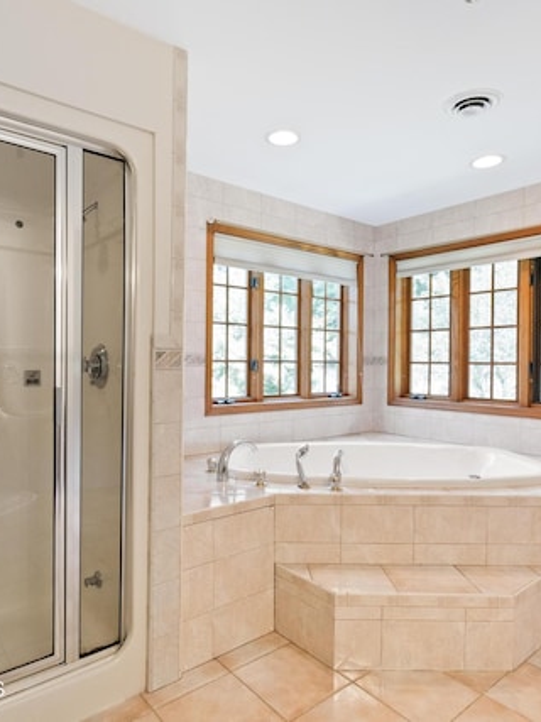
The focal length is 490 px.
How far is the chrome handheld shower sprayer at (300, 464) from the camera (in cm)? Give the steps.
Opposite edges: (302, 445), (302, 489)
Actual size ≈ 20.5 cm
Apparent size = 489 - 445 = 44 px
Depth = focal length × actual size / apparent size = 490 × 20.5 / 44 = 228.3 cm
